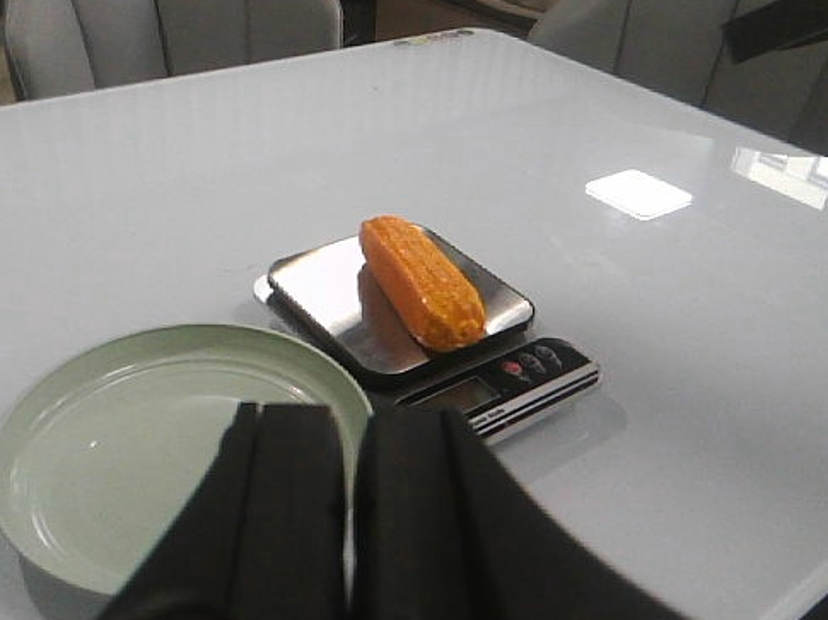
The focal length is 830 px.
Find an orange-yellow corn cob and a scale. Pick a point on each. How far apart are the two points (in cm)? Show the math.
Orange-yellow corn cob: pixel (434, 299), depth ≈ 47.8 cm
Scale: pixel (511, 380), depth ≈ 50.1 cm
Offset in the image plane ≈ 6.9 cm
Depth offset = 50.1 - 47.8 = 2.3 cm
Distance = √(offset in the image plane² + depth offset²) = √(6.9² + 2.3²) = 7.3 cm
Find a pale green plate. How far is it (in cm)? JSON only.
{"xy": [104, 450], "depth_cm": 45.3}
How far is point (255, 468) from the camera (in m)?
0.094
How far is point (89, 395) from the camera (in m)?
0.481
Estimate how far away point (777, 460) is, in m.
0.489
